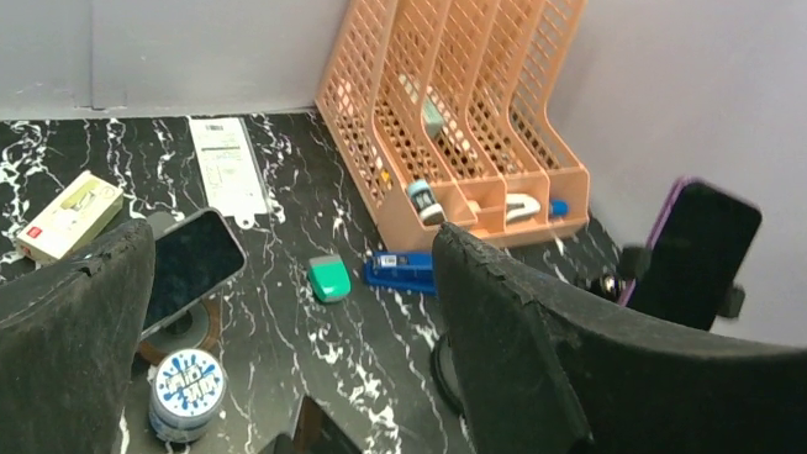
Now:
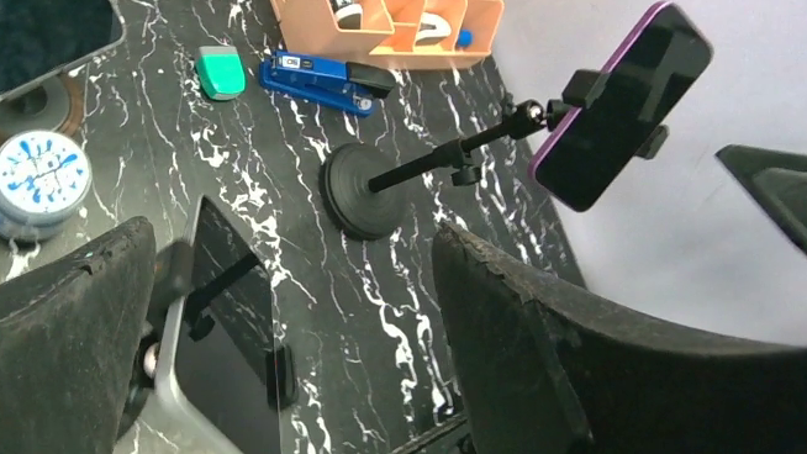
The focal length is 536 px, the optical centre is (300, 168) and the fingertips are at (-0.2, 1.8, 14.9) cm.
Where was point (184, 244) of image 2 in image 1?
[285, 436]
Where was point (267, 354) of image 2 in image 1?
out of view
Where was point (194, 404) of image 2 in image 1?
out of view
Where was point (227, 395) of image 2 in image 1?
out of view
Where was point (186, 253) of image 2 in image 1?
[285, 444]
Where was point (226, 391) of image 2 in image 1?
out of view
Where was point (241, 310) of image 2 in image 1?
out of view
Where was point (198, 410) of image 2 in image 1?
out of view
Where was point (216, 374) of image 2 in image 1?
out of view
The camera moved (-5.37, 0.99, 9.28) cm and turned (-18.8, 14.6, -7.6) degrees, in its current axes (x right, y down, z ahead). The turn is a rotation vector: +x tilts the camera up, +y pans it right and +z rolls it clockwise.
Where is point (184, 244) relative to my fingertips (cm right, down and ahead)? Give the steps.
Match in image 1: (285, 436)
Lens distortion: small
Corrected for the turn = (285, 436) rotated by (18.8, -14.6, 7.6) degrees = (129, 235)
Shift in x = 129 - 184 = -55 px
Pixels from centre = 129 - 300 = -171 px
Depth = (focal length * move right - pixels from centre * move ahead) / shift = (536 * (-5.37) - (-171) * 9.28) / (-55) = (-2878.32 - (-1586.88)) / (-55) = -1291.44 / (-55) = 23.5 cm
Right of the camera = (x - centre x) * depth / focal length = (184 - 300) * 23.5 / 536 = -5.1 cm
Down from the camera = (y - centre y) * depth / focal length = (244 - 168) * 23.5 / 536 = 3.3 cm
Offset = (right, down, depth) - fingertips = (-5.1, 3.3, 23.5) - (-0.2, 1.8, 14.9) = (-4.9, 1.5, 8.6) cm
Would closing now pinch that exact spot? no
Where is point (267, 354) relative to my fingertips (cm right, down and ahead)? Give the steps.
Match in image 1: out of view, so can't triangulate
Depth by eye ≈ 25.0 cm
Right of the camera = (x - centre x) * depth / focal length = (267 - 300) * 25.0 / 536 = -1.5 cm
Down from the camera = (y - centre y) * depth / focal length = (354 - 168) * 25.0 / 536 = 8.7 cm
Offset = (right, down, depth) - fingertips = (-1.5, 8.7, 25.0) - (-0.2, 1.8, 14.9) = (-1.3, 6.9, 10.1) cm
Would closing now pinch that exact spot? no
